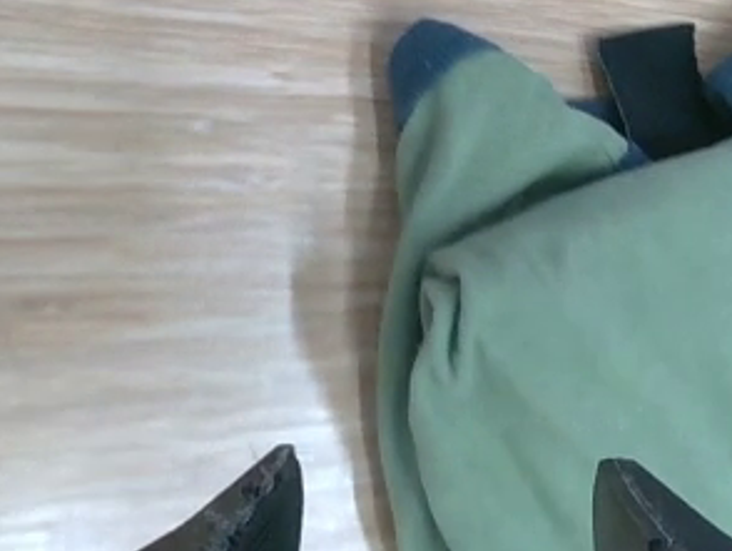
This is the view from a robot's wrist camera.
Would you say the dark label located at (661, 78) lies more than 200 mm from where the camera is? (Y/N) Y
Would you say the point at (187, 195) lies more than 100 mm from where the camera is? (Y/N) Y
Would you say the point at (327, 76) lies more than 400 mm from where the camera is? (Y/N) N
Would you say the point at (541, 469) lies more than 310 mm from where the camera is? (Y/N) N
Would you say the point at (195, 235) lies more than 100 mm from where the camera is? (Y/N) Y
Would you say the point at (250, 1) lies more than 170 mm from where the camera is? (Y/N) Y
